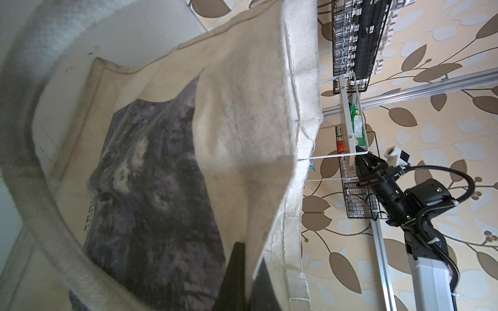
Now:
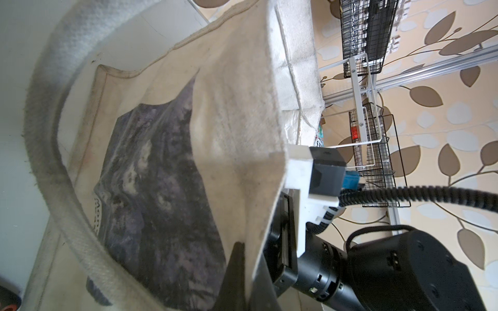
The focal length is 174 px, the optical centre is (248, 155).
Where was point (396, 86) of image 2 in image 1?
[377, 106]
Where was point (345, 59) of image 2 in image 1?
[334, 76]
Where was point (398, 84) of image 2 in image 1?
[379, 105]
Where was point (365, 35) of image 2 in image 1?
[353, 56]
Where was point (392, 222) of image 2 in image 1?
[375, 234]
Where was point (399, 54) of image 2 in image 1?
[380, 77]
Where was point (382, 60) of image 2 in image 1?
[368, 79]
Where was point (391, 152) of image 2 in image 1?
hidden
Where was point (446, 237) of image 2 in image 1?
hidden
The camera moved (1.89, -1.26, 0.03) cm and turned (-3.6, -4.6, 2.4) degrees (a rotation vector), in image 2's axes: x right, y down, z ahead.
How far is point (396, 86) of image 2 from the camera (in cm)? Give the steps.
In image 1: (377, 106)
Lens distortion: small
Without the rotation = (377, 106) rotated by (3.6, 4.6, -2.4) degrees = (401, 84)
Disparity in x = 401 - 396 = 5 px, too small to triangulate
Estimated depth ≈ 76.1 cm
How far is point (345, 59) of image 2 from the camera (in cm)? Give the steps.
In image 1: (334, 76)
Lens distortion: small, but non-square pixels can throw off triangulation
Estimated depth ≈ 43.2 cm
